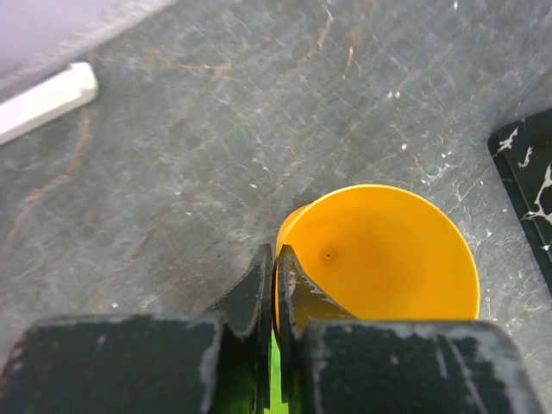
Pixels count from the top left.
Q: How far into the scene is the spot at column 396, row 242, counting from the camera? Reply in plain English.
A: Somewhere near 175 mm.
Q: depth of the spot at column 504, row 54
Reply in plain English.
A: 322 mm.
Q: 800 mm: is the spot at column 61, row 276 farther than that from the camera? True or false?
A: False.
Q: Find the distance between the spot at column 340, row 92 and the camera. Reply in plain English.
A: 337 mm.
Q: Estimate the camera's range to the spot at column 358, row 59. Reply in plain English.
A: 337 mm from the camera.
Q: What's the depth to the spot at column 140, row 282? Reply in plain English.
A: I'd say 346 mm.
Q: How far from the spot at column 504, row 54 is the spot at column 61, row 276? Reply in plain English.
A: Straight line: 503 mm.
